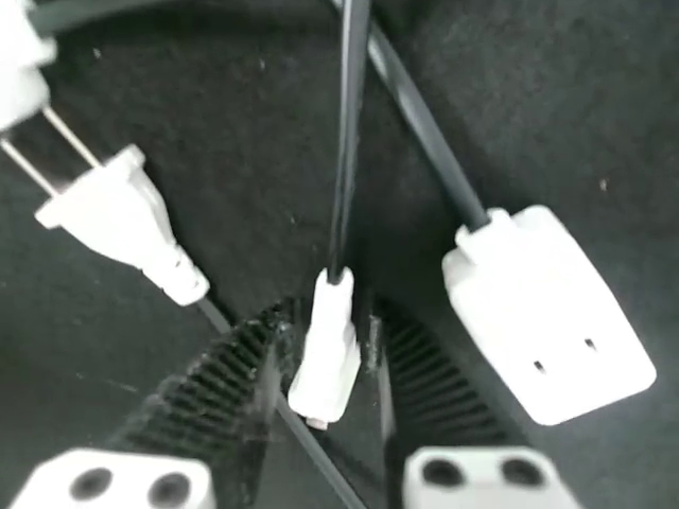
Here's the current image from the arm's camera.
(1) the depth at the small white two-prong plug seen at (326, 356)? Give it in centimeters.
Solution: 11.5
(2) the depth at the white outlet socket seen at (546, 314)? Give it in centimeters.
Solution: 10.3
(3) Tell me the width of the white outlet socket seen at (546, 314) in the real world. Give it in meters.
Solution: 0.030
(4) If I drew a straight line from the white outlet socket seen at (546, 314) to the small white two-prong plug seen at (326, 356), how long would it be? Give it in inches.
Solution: 2.0
